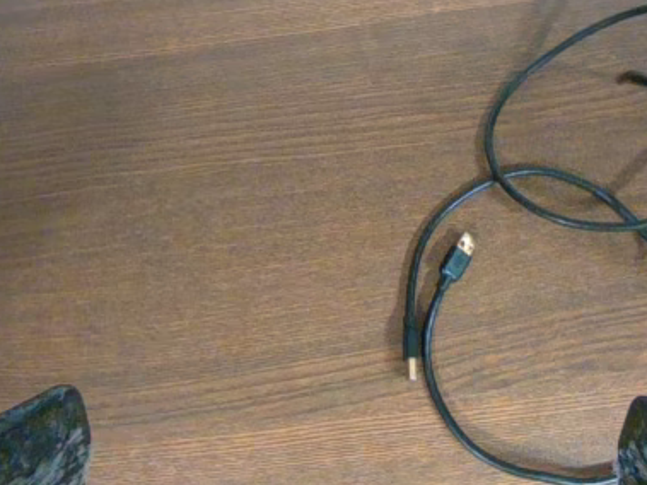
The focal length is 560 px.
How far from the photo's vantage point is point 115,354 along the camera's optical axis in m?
0.378

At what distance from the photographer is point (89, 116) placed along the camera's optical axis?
429 millimetres

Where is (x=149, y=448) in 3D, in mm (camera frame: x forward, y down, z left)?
(359, 129, 108)

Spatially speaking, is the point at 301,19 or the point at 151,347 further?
the point at 301,19

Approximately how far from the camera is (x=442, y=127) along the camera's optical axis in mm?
390

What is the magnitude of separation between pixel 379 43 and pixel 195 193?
177 millimetres

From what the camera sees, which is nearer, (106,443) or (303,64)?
(106,443)

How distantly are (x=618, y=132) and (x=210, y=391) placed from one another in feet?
1.074

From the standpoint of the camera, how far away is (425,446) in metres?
0.336

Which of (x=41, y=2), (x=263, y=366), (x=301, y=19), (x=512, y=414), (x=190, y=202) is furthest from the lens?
(x=41, y=2)

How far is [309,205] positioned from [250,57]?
0.131 m

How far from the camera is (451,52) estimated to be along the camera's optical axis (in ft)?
1.328

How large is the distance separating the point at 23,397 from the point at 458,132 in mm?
342

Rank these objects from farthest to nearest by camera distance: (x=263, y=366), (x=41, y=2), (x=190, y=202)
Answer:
(x=41, y=2) > (x=190, y=202) > (x=263, y=366)

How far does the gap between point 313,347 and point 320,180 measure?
0.115m

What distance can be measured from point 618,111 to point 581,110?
2.6 cm

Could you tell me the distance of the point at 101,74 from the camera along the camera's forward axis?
0.439 m

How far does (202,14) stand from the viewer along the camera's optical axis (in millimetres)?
442

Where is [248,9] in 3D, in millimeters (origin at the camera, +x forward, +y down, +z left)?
(438, -185, 59)

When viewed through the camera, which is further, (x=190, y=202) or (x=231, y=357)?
(x=190, y=202)

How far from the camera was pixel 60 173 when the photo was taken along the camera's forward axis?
0.420 m

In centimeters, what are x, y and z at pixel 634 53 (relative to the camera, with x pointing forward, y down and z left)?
(38.5, -13.9, -22.8)

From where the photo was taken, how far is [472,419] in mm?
337
